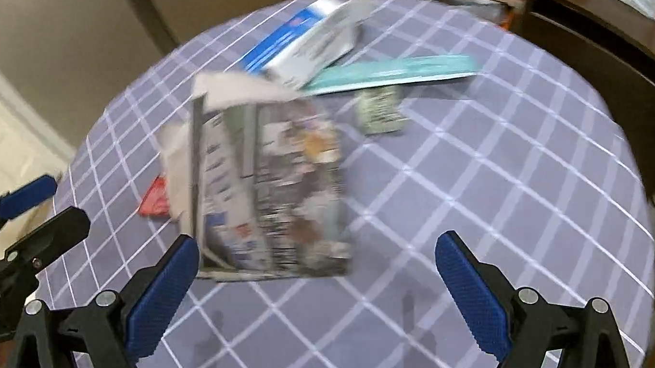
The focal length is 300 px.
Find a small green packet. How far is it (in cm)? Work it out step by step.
Position in the image: (378, 115)
Edges: (357, 113), (398, 107)
Apparent span = sqrt((398 - 357)**2 + (113 - 107)**2) = 41 px
True span ~ 3.0 cm
Depth = focal length * true span / apparent span = 300 * 3.0 / 41 = 22.0 cm
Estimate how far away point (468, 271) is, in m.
0.08
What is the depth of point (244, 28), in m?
0.32
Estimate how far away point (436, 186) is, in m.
0.17
